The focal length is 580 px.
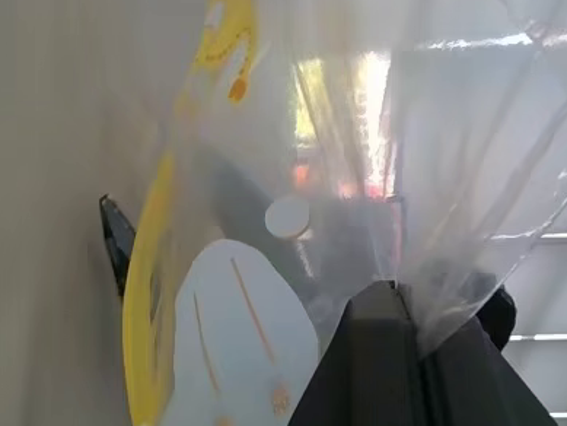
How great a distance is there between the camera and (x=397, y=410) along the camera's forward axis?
63 mm

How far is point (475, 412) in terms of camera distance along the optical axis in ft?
0.203

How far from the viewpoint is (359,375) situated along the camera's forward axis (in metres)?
0.068

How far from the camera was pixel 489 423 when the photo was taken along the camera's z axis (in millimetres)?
60

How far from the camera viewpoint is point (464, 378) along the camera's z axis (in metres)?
0.066

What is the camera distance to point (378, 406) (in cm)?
6.4

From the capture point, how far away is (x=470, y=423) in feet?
0.200
